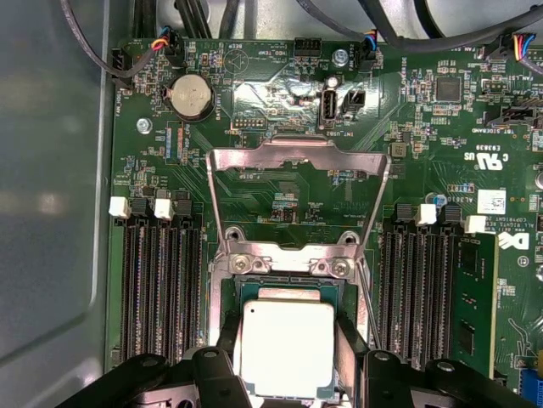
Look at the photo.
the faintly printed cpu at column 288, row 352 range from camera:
15 cm.
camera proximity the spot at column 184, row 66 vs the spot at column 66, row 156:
The spot at column 66, row 156.
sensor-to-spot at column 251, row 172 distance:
16 cm.
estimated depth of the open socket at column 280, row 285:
16 cm.
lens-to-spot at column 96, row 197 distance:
16 cm.
